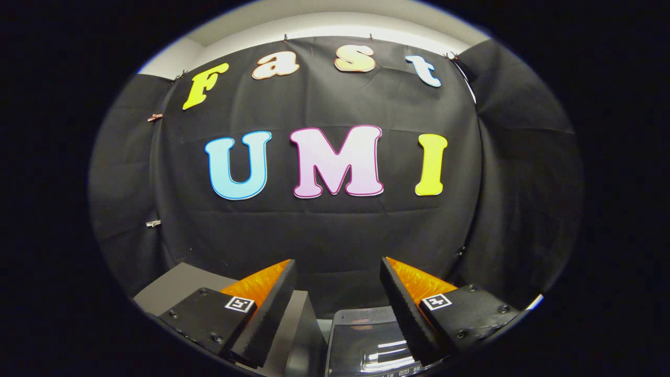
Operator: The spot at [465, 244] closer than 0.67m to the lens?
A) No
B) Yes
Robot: B
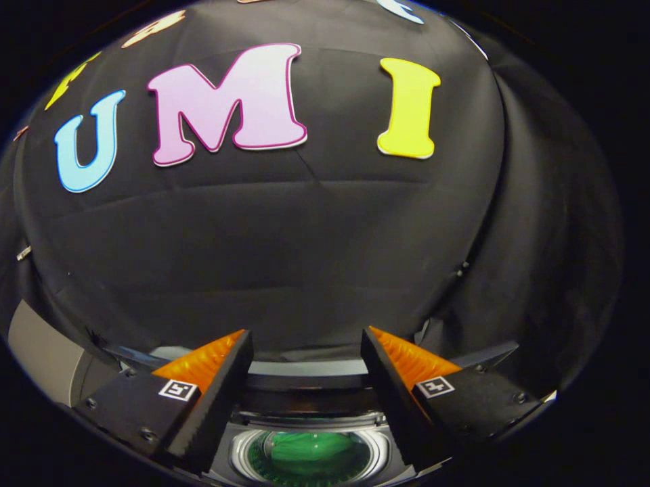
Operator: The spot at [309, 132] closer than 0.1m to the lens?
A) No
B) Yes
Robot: A
